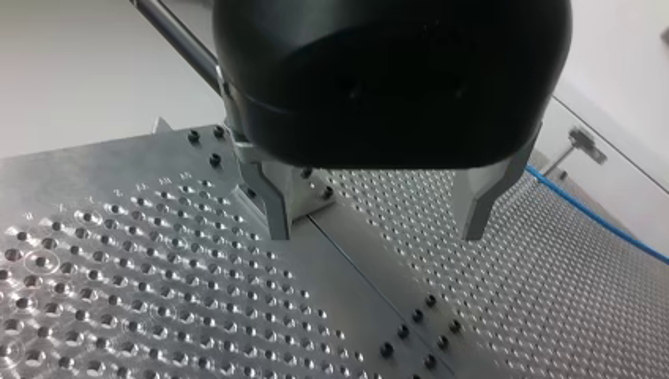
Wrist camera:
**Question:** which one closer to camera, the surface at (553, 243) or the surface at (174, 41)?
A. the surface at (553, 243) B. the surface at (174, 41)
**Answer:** B.

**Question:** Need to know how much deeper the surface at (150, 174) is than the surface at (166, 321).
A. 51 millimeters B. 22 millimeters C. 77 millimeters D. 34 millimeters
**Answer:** C.

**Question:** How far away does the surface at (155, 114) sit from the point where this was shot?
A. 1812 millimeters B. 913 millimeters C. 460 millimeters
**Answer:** C.

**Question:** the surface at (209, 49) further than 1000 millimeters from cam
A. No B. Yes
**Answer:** A.

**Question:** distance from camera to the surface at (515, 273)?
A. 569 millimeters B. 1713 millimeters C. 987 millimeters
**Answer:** A.

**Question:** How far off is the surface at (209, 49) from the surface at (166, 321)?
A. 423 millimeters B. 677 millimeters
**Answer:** A.

